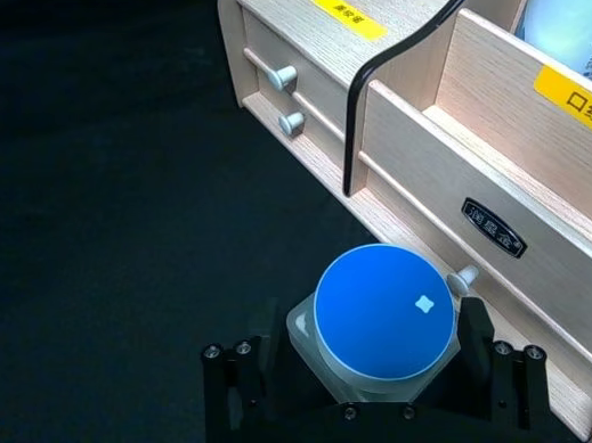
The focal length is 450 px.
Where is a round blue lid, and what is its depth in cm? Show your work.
Pixel: (382, 303)
Endpoints: (320, 280), (448, 344)
Size in pixels = √((448 − 320)² + (344 − 280)²) = 143 px
Real size ≈ 5.2 cm
Distance from the camera = focal length × real size ÷ size in pixels = 450 × 5.2 ÷ 143 = 16.4 cm
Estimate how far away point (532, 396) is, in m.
0.12
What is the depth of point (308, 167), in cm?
27.7
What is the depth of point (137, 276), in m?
0.23
